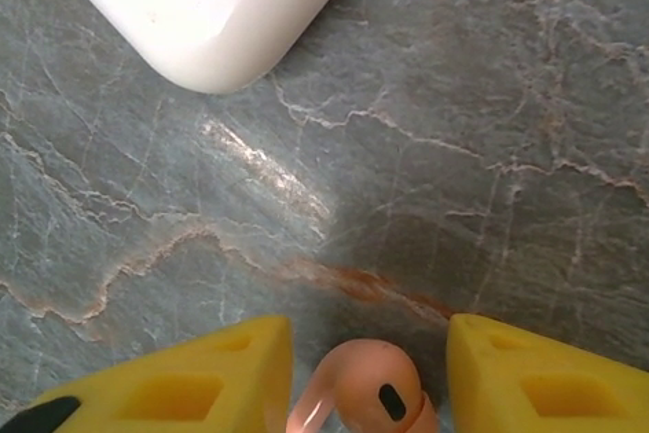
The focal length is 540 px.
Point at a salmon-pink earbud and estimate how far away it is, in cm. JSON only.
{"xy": [367, 378], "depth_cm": 8.8}
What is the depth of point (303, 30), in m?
0.09
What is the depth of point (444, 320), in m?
0.09
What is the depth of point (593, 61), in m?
0.08
